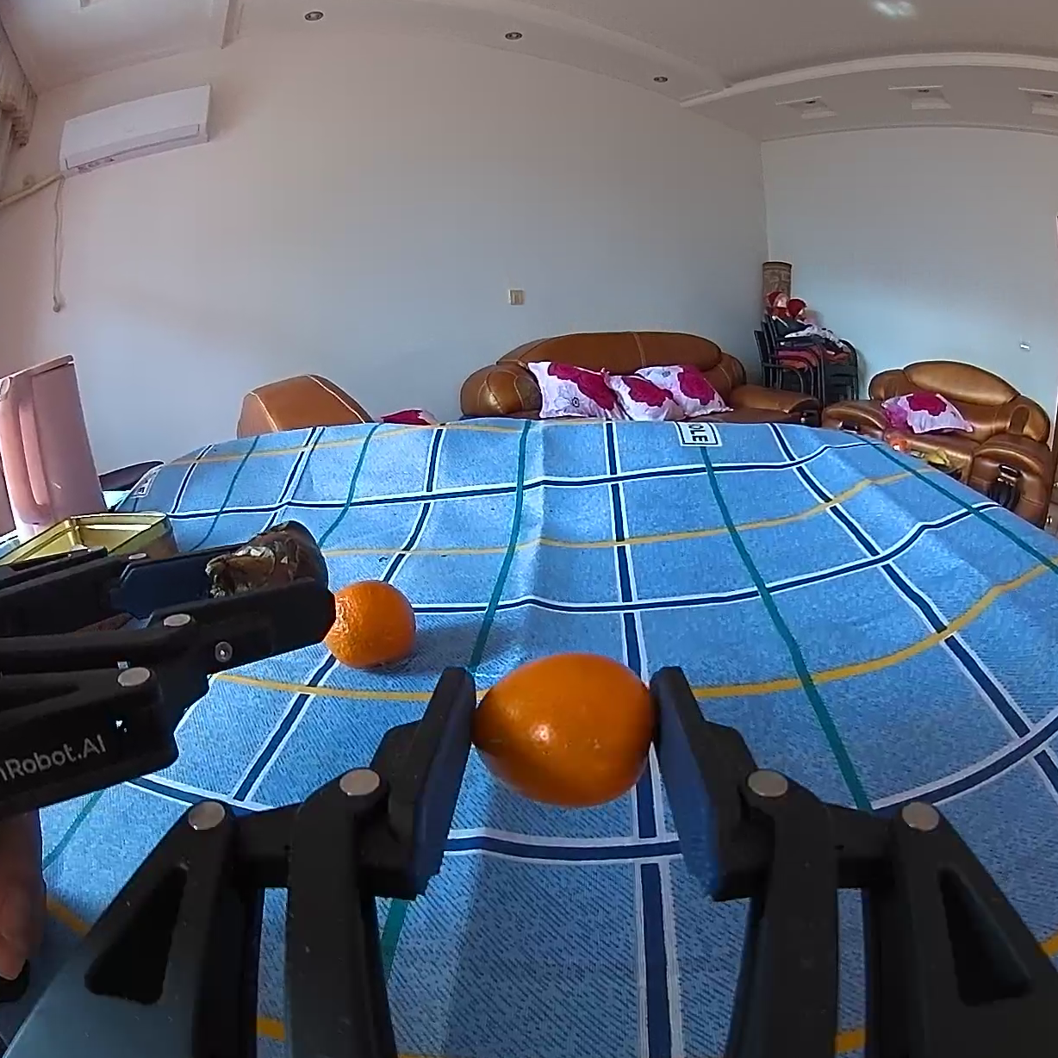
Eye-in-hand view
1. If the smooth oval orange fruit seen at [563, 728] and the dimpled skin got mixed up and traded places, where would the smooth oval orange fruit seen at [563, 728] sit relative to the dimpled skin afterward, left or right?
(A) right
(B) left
(B) left
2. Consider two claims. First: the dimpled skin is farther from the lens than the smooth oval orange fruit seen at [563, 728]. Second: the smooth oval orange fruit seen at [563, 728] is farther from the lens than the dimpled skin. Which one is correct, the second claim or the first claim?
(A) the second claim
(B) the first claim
(B) the first claim
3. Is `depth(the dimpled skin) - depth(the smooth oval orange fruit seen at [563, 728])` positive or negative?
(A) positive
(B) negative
(A) positive
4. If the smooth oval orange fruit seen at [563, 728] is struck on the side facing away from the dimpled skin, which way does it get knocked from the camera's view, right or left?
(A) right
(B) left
(B) left
